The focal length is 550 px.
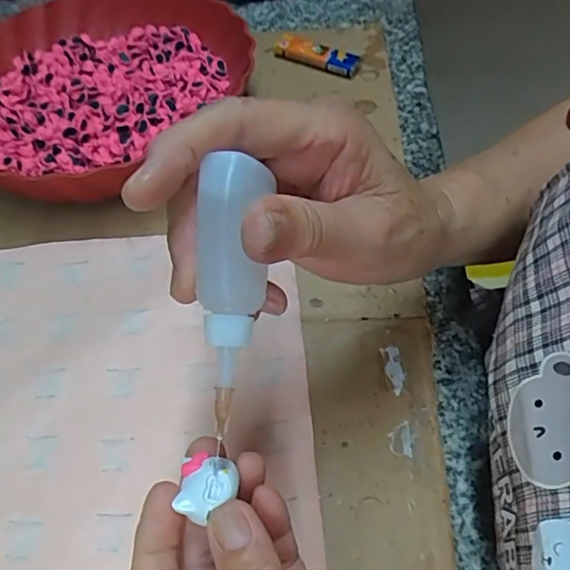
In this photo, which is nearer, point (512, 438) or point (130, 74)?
point (512, 438)

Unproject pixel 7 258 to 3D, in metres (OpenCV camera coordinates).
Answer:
(-0.191, -0.016, 0.380)

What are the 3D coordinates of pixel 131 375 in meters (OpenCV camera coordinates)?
(-0.092, 0.055, 0.321)

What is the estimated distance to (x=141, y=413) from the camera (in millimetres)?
304

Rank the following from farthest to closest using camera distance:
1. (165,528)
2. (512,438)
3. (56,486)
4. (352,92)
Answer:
(352,92), (56,486), (512,438), (165,528)

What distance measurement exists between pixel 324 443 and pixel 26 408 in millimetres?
174

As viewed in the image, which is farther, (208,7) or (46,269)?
(208,7)

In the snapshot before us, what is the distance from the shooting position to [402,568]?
24.7cm

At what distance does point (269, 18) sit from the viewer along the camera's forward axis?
0.587 m

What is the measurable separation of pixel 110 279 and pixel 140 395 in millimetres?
90

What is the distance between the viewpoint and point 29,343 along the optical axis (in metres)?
0.340

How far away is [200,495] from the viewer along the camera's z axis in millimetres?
183

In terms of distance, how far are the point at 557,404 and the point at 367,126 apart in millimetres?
125

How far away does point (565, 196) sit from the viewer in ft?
0.776

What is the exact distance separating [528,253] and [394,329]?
0.353 feet

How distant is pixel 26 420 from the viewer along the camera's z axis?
0.305 m

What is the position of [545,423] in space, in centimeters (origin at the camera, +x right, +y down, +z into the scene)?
(9.9, 5.3, 20.4)

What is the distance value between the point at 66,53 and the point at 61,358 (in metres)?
0.318

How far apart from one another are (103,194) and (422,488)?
28.3 centimetres

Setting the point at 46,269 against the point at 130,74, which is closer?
the point at 46,269

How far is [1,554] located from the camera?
25.9 cm

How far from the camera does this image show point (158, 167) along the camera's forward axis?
16.7 cm

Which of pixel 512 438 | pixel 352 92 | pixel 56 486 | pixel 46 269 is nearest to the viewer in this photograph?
pixel 512 438
